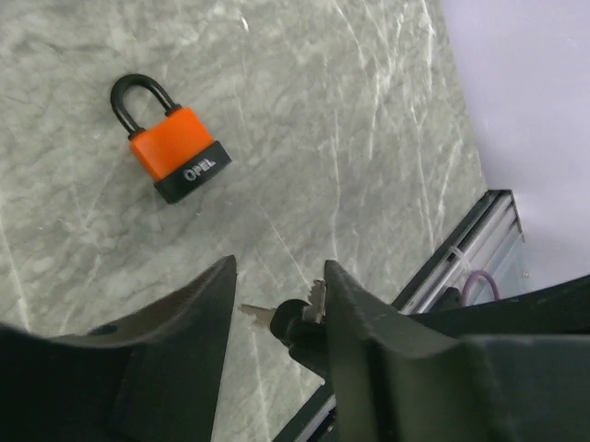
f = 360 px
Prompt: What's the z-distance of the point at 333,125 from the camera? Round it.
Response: About 12 in

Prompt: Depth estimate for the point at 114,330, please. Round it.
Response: About 3 in

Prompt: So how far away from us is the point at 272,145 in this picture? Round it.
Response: About 11 in

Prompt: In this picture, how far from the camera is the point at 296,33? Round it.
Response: About 11 in

